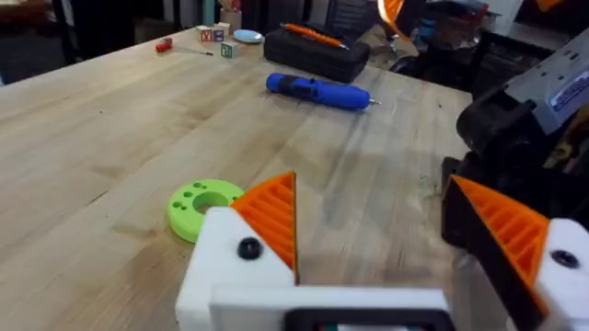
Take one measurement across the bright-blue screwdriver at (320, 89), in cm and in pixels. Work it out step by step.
True size ≈ 4.7 cm
Opposite edges: (318, 103), (322, 80)
Apparent size = √((322 - 318)² + (103 - 80)²) = 23 px
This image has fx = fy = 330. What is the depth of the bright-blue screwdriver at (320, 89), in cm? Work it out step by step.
Depth = focal length × true size / apparent size = 330 × 4.7 / 23 = 67.4 cm
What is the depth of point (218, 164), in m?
0.46
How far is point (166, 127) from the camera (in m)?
0.52
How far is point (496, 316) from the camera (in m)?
0.33
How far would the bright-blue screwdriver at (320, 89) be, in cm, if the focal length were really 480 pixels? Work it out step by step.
Depth = focal length × true size / apparent size = 480 × 4.7 / 23 = 98.1 cm
